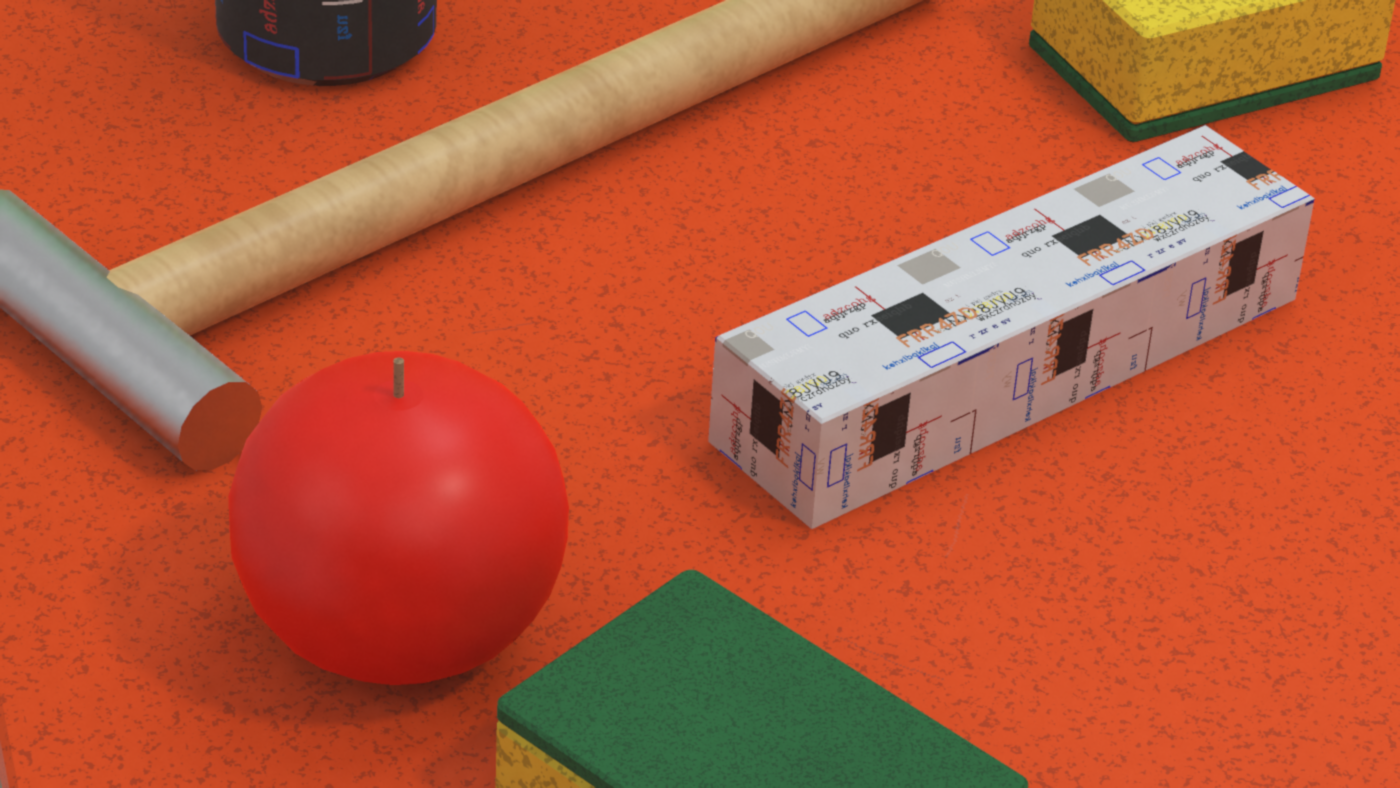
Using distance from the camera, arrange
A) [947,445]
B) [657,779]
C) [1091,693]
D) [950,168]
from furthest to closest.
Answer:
[950,168] → [947,445] → [1091,693] → [657,779]

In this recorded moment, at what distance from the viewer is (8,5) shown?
1.103 meters

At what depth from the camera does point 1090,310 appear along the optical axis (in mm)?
951

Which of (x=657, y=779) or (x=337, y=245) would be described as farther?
(x=337, y=245)

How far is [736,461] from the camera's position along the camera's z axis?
37.07 inches

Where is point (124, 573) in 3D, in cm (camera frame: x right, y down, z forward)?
(-14.5, 4.5, 89.7)

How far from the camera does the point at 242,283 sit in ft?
3.176

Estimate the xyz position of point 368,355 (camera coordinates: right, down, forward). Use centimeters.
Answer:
(-8.0, -0.9, 85.9)

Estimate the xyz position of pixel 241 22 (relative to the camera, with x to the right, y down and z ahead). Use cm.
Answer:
(-13.8, -11.1, 106.6)

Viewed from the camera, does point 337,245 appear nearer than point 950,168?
Yes

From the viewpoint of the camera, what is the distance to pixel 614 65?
1047mm

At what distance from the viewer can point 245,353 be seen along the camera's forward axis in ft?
3.185

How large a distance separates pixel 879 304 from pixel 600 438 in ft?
0.271

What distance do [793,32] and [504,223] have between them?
11.9 centimetres

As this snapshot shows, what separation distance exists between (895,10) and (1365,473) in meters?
0.243

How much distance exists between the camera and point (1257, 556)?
925 millimetres

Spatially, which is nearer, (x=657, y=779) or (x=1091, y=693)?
(x=657, y=779)

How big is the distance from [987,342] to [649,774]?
0.596 ft

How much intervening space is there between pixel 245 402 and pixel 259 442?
3.35 inches

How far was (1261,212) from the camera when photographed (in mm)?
984

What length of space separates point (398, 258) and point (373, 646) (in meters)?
0.201

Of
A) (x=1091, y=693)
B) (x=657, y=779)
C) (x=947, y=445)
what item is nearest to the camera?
(x=657, y=779)

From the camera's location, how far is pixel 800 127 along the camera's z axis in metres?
1.072
